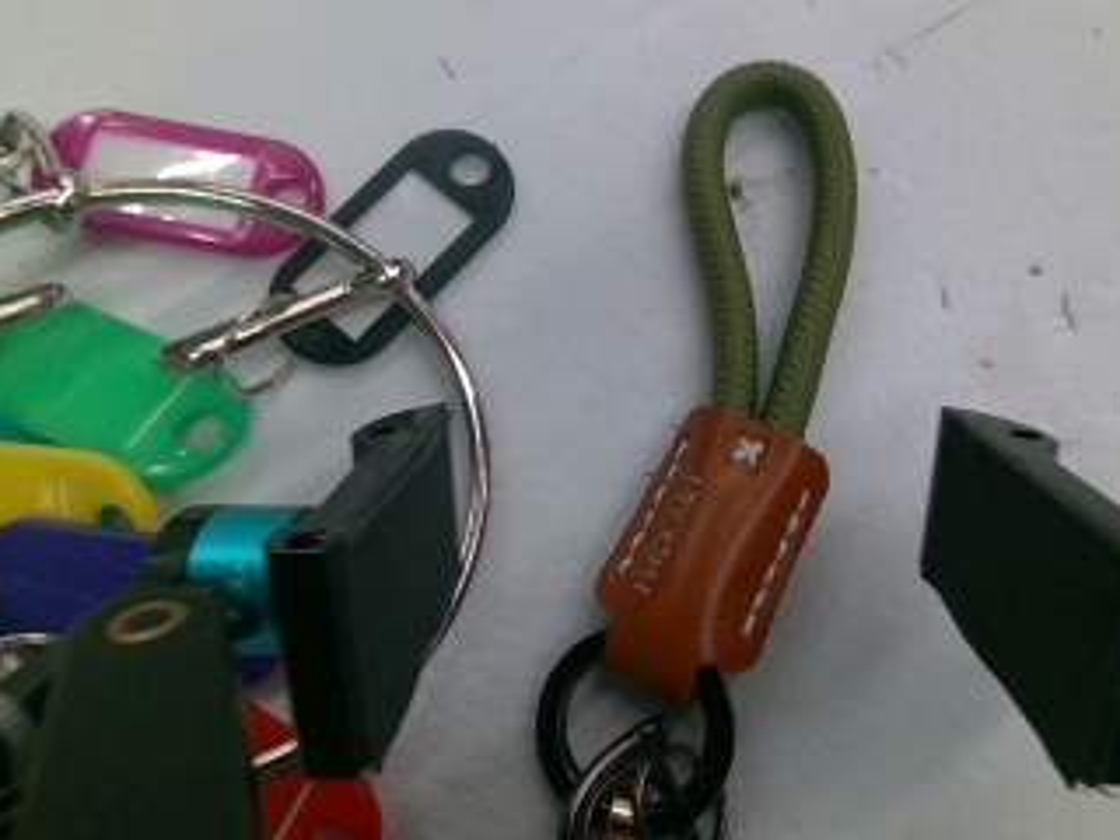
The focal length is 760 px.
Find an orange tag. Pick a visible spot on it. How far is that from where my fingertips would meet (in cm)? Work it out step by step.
Where the fingertips would meet: at (684, 470), depth ≈ 11.4 cm
Orange tag: at (694, 575), depth ≈ 10.2 cm
Ahead = object depth - fingertip depth = 10.2 - 11.4 = -1.2 cm
Right of the fingertips ≈ 0.0 cm
Down from the fingertips ≈ 1.3 cm
Total distance = √(ahead² + right² + down²) = √((-1.2)² + 0.0² + 1.3²) = 1.8 cm
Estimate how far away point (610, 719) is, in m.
0.11
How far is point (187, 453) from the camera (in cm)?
11.3
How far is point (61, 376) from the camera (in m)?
0.11
